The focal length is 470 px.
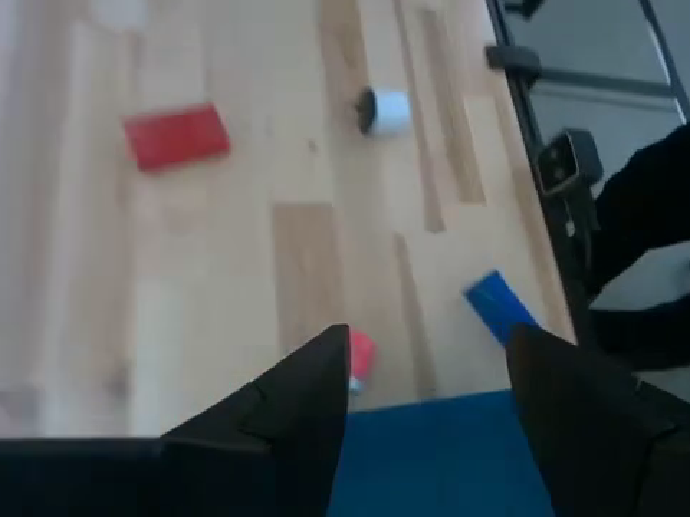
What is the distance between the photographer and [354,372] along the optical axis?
0.289m

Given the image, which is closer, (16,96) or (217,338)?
(217,338)

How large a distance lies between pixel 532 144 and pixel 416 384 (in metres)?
0.251

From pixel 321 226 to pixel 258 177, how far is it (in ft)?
0.192

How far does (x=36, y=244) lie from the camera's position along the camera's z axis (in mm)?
305

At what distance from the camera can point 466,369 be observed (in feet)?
1.092

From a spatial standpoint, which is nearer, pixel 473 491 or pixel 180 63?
pixel 473 491

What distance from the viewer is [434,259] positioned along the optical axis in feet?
1.177

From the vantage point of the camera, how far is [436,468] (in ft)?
0.990

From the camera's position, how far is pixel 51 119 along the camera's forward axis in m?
0.335

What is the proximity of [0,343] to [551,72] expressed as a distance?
6.381 feet

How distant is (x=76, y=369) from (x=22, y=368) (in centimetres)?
2.7

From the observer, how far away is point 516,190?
399 mm

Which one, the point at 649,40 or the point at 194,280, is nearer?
the point at 194,280

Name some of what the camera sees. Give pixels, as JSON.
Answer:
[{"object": "pink-red cube", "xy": [358, 354]}]

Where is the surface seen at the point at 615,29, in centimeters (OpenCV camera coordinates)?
(120.2, -102.0, 194.8)

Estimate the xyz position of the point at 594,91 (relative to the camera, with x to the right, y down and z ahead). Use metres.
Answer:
(1.002, -0.673, 1.774)

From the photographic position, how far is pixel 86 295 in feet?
0.986
